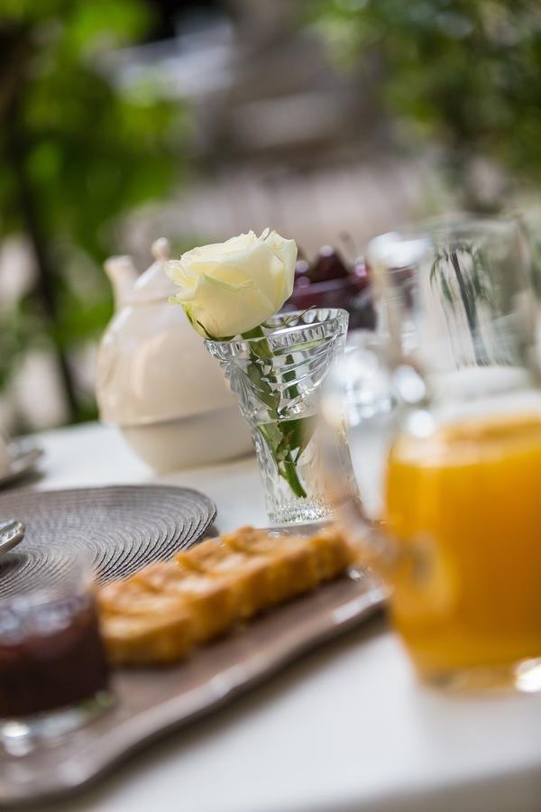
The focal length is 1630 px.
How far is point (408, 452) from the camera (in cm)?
67.0
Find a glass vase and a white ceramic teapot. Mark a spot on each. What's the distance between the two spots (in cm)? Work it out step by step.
Glass vase: at (287, 406), depth ≈ 88.3 cm
White ceramic teapot: at (163, 375), depth ≈ 111.0 cm
Difference in the image plane ≈ 8.5 cm
Depth difference = 111.0 − 88.3 = 22.7 cm
Total distance = √(difference in the image plane² + depth difference²) = √(8.5² + 22.7²) = 24.2 cm
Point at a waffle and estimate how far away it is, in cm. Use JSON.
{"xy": [212, 590], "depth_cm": 70.9}
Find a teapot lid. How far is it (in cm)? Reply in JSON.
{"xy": [154, 277], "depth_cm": 112.9}
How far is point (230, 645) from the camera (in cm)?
70.3
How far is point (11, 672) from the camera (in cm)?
67.1
